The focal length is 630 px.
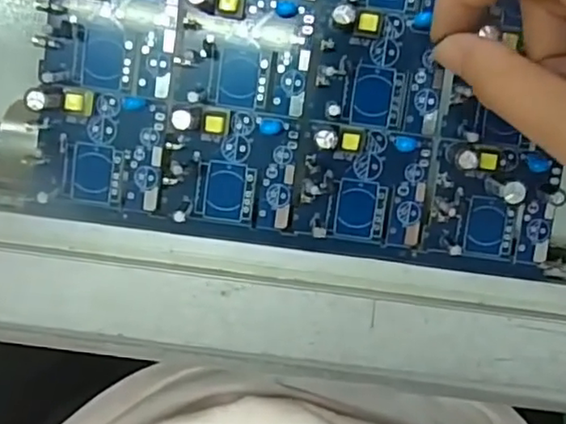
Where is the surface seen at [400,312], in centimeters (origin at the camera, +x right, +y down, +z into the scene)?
(4.2, 3.6, 22.7)

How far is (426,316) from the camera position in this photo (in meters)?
0.23

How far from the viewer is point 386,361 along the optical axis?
0.757ft

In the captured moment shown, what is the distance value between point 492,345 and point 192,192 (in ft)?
0.40

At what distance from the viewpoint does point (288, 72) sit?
223mm

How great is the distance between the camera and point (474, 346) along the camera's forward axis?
0.23m

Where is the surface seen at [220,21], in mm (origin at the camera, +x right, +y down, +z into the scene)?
(-22, -68, 220)

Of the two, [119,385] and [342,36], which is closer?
[342,36]

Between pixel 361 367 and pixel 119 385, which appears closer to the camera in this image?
pixel 361 367

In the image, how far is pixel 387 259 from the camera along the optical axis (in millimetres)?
236

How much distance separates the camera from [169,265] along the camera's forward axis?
9.18 inches

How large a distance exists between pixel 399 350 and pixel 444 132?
0.08m

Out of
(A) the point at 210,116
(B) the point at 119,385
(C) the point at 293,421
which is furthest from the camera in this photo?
(B) the point at 119,385

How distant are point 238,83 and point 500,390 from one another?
14.9 cm

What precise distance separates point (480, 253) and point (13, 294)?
17.2cm

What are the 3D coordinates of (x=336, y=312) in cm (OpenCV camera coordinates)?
(2.0, 3.6, 22.9)

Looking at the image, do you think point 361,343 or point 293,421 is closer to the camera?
point 361,343

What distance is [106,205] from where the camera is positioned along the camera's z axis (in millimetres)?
237

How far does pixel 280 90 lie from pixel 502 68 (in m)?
0.08

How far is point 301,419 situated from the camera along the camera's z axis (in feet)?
0.94

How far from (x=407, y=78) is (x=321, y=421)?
0.16 metres

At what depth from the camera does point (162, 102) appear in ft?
0.75

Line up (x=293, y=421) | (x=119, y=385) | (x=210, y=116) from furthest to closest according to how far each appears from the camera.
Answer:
(x=119, y=385), (x=293, y=421), (x=210, y=116)
